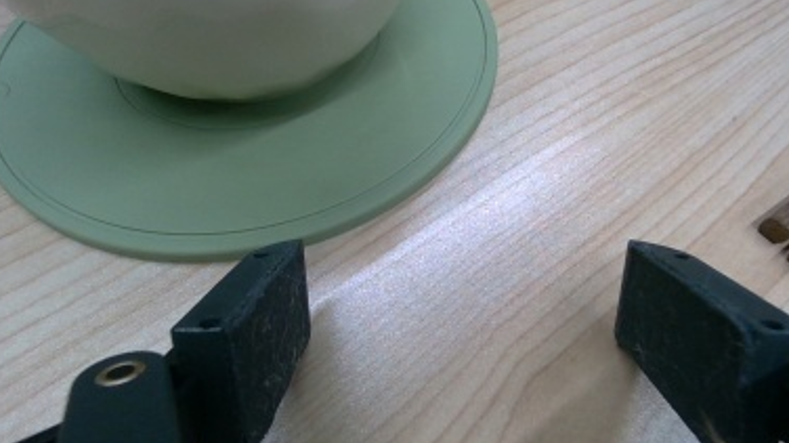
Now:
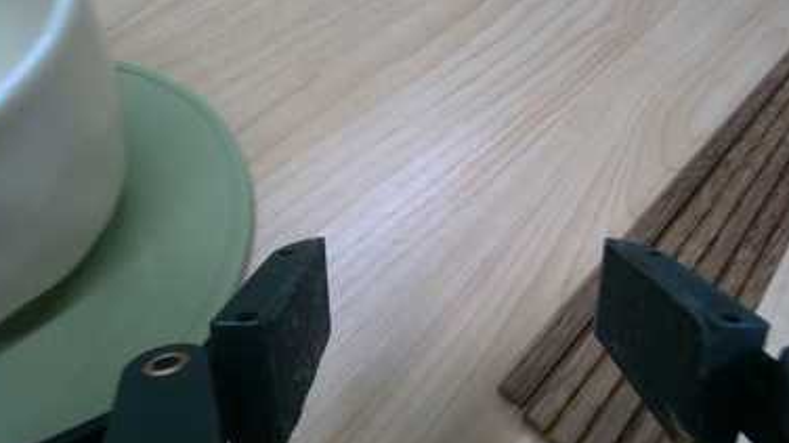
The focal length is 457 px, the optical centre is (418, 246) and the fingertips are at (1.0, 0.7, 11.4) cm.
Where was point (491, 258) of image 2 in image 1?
[742, 117]
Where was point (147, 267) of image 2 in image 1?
[405, 75]
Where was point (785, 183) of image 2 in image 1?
out of view
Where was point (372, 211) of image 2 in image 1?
[611, 63]
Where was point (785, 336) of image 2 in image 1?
out of view
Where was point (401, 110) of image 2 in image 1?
out of view
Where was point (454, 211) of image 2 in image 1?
[698, 72]
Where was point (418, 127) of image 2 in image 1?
out of view
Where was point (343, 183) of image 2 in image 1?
[580, 37]
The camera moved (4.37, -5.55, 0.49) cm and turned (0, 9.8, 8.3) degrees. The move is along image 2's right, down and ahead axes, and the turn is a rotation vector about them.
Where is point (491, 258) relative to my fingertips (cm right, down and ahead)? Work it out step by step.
In image 1: (742, 117)
Lens distortion: small
Without the rotation = (742, 117) rotated by (0, -9.8, -8.3) degrees = (617, 93)
Shift in y = 93 - 258 = -165 px
Pixels from centre = 93 - 246 = -153 px
Depth = (focal length * move down - pixels from centre * move ahead) / shift = (457 * (-5.55) - (-153) * 0.49) / (-165) = (-2536.35 - (-74.97)) / (-165) = -2461.38 / (-165) = 14.9 cm
Right of the camera = (x - centre x) * depth / focal length = (491 - 418) * 14.9 / 457 = 2.4 cm
Down from the camera = (y - centre y) * depth / focal length = (258 - 246) * 14.9 / 457 = 0.4 cm
From the fingertips = (right, down, depth) - fingertips = (2.4, 0.4, 14.9) - (1.0, 0.7, 11.4) = (1.4, -0.3, 3.5) cm
Is that point where the fingertips would close? no
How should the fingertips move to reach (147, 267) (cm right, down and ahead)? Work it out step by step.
In image 1: (405, 75)
Lens distortion: small
Without the rotation = (405, 75) rotated by (0, -9.8, -8.3) degrees = (300, 80)
Shift in y = 80 - 267 = -187 px
Pixels from centre = 80 - 246 = -166 px
Depth = (focal length * move down - pixels from centre * move ahead) / shift = (457 * (-5.55) - (-166) * 0.49) / (-187) = (-2536.35 - (-81.34)) / (-187) = -2455.01 / (-187) = 13.1 cm
Right of the camera = (x - centre x) * depth / focal length = (147 - 418) * 13.1 / 457 = -7.8 cm
Down from the camera = (y - centre y) * depth / focal length = (267 - 246) * 13.1 / 457 = 0.6 cm
From the fingertips = (right, down, depth) - fingertips = (-7.8, 0.6, 13.1) - (1.0, 0.7, 11.4) = (-8.8, -0.1, 1.7) cm
Is that point where the fingertips would close? no
